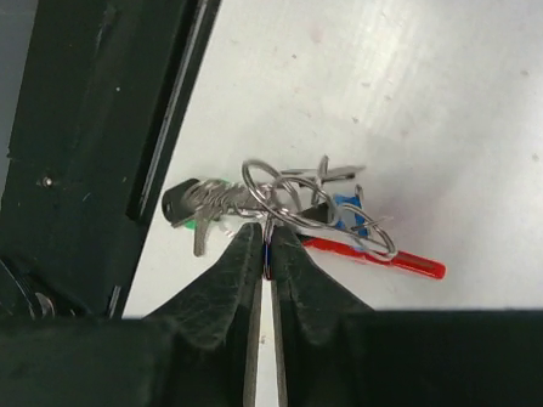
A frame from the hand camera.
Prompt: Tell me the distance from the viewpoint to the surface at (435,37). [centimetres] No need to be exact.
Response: around 23 cm

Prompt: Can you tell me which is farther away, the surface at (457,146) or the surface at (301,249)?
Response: the surface at (457,146)

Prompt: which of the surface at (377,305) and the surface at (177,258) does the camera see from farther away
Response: the surface at (177,258)

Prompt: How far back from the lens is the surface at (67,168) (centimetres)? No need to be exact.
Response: around 36 cm

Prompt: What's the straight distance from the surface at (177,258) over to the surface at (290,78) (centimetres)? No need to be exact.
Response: around 14 cm

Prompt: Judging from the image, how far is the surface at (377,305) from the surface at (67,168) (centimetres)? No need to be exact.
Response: around 25 cm

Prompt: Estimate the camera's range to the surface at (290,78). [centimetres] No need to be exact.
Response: around 27 cm

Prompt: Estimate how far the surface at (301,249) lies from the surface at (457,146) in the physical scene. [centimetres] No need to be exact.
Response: around 15 cm

